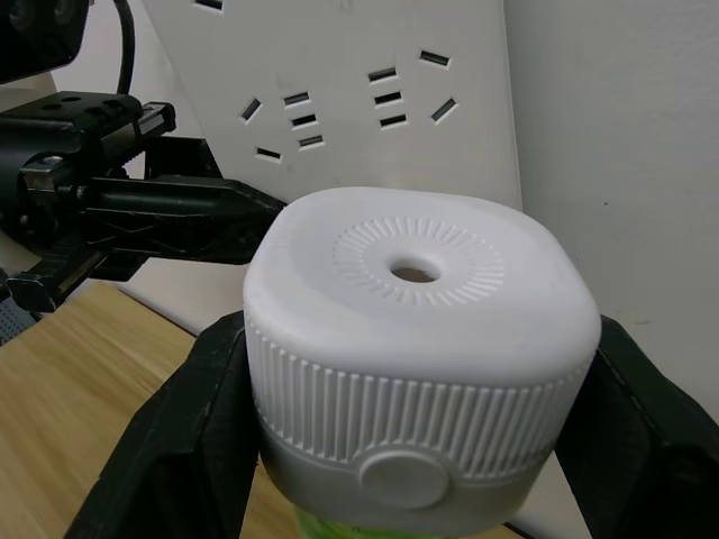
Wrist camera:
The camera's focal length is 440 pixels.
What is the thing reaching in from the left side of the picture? It is a black mechanical gripper, with a pointed finger aimed toward the middle.
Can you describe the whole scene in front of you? A white, rounded object with ribbed sides and a hole in its top is between my dark gripper fingers, with a bit of bright green showing below it. Another black mechanical gripper reaches in from the left, its tip close to the white object. Behind them are a wood-grain surface, a pale panel with small slots in it and a plain light wall.
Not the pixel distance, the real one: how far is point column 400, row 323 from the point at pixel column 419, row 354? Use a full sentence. The distance from point column 400, row 323 to the point at pixel column 419, row 354 is 5 millimeters.
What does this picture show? It shows a white ribbed object with a hole in its top between dark gripper fingers, with another black gripper beside it and a slotted pale panel behind.
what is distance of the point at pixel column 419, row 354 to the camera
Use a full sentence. The camera's distance to the point at pixel column 419, row 354 comes out to 58 millimeters.
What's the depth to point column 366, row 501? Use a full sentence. Seen from the camera, point column 366, row 501 lies at a depth of 69 millimeters.
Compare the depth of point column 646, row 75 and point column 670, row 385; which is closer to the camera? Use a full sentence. Of point column 646, row 75 and point column 670, row 385, the shallower in depth is point column 670, row 385.
